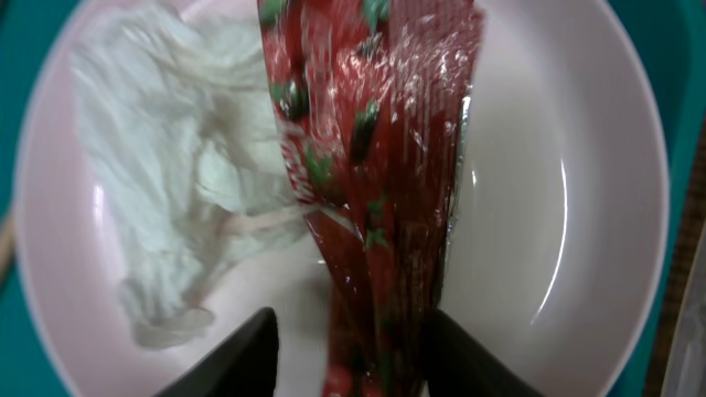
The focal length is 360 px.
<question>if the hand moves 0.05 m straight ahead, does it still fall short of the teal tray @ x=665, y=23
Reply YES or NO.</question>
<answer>NO</answer>
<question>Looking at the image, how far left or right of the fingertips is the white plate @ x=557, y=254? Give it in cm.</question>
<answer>Roughly 5.8 cm to the right for the white plate @ x=557, y=254.</answer>
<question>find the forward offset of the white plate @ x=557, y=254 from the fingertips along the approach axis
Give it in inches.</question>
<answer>About 0.5 in, forward only.</answer>
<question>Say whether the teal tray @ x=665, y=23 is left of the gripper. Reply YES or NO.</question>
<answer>NO</answer>
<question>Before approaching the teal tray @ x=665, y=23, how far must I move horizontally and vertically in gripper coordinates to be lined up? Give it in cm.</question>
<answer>In the gripper frame, pointing the fingers straight at the teal tray @ x=665, y=23 calls for a shift of 8.8 cm to the right and 7.4 cm up.</answer>
